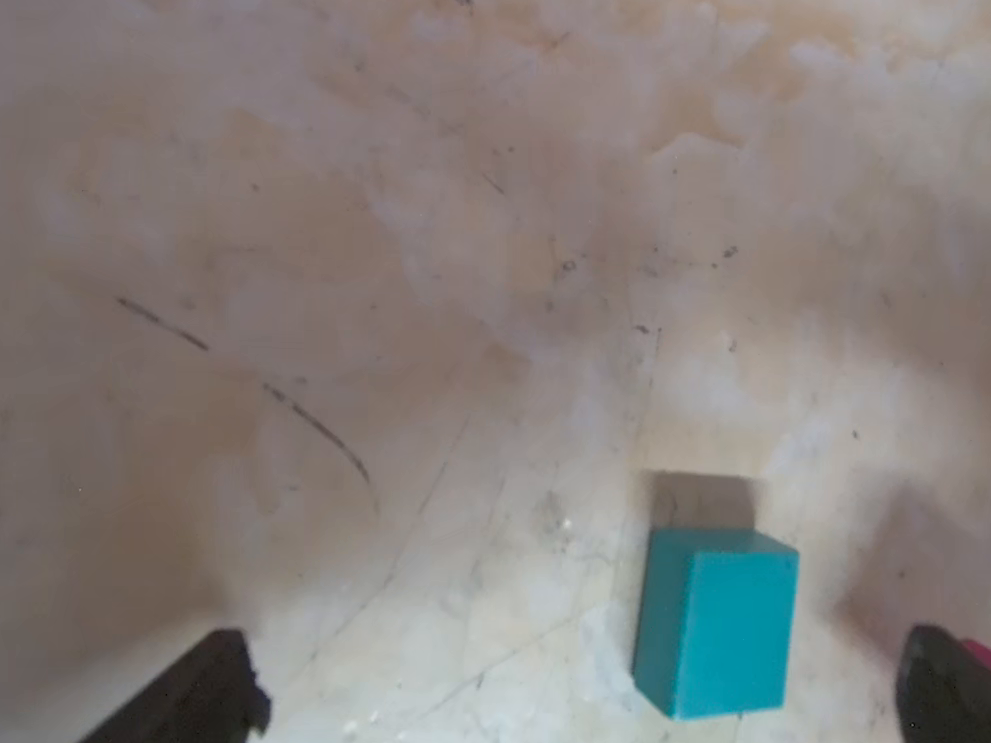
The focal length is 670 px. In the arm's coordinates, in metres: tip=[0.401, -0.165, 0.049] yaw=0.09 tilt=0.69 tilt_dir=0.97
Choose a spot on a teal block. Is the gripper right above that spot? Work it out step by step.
Teal block: at (716, 626)
Spot straight below the gripper: (482, 582)
Gap right in the image ≈ 0.042 m
Gap up in the image ≈ -0.011 m
Image right, in the arm's axes = (cos(yaw), sin(yaw)) = (cos(0.09), sin(0.09)) = (0.996, 0.090)
Image up, in the arm's axes = (-sin(yaw), cos(yaw)) = (-0.090, 0.996)
Move = gap right * image right + gap up * image up = 0.042 * (0.996, 0.090) + (-0.011) * (-0.090, 0.996) = (0.043, -0.007) m
New position = tip + move = (0.401, -0.165) + (0.043, -0.007) = (0.444, -0.172) m
Distance to move = sqrt(0.043^2 + (-0.007)^2) = 0.044 m
Lined up (within 0.02 m)? 0.044 >= 0.02, so no
